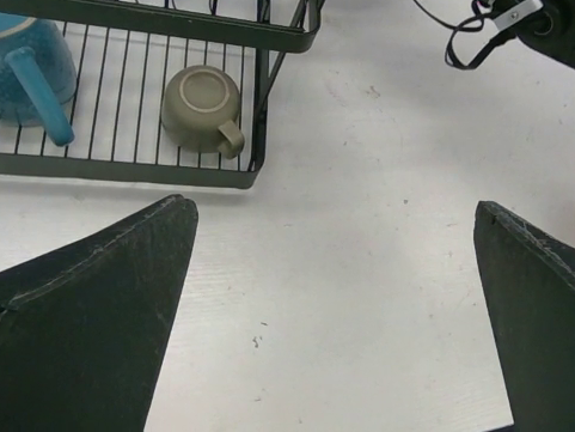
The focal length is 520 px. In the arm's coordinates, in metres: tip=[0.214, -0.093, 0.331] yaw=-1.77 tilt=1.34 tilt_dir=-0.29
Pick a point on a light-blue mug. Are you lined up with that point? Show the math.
Light-blue mug: pixel (8, 55)
Going straight down, the gripper lands at: (209, 326)
Error right in the picture: about -0.162 m
Error up in the picture: about 0.153 m
Picture right, in the arm's axes = (cos(yaw), sin(yaw)) = (cos(-1.77), sin(-1.77)) = (-0.198, -0.980)
Picture up, in the arm's axes = (-sin(yaw), cos(yaw)) = (0.980, -0.198)
Move = error right * picture right + error up * picture up = -0.162 * (-0.198, -0.980) + 0.153 * (0.980, -0.198) = (0.182, 0.128) m
New position = tip + move = (0.214, -0.093) + (0.182, 0.128) = (0.396, 0.035) m
Length of the move = sqrt(0.182^2 + 0.128^2) = 0.223 m
Lined up (within 0.02 m)? 0.223 >= 0.02, so no
